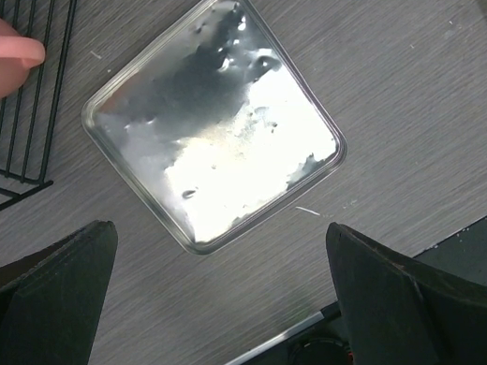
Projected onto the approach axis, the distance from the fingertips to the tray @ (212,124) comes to 17.4 cm.
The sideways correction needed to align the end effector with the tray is 1.0 cm left.
